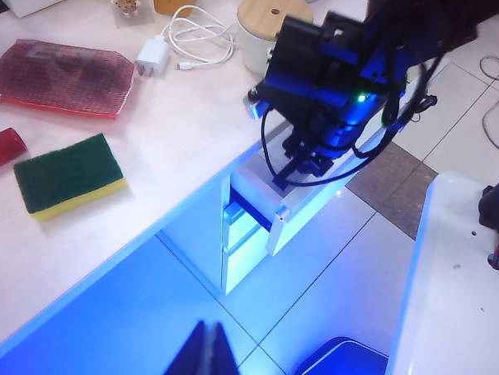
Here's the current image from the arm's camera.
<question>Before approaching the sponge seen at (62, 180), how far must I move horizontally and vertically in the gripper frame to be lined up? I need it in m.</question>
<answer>Move the gripper 0.196 meters to the left and 0.123 meters down.</answer>
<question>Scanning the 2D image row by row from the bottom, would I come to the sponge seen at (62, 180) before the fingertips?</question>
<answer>No.</answer>
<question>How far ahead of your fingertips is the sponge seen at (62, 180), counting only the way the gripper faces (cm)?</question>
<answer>The sponge seen at (62, 180): 29.4 centimeters.</answer>
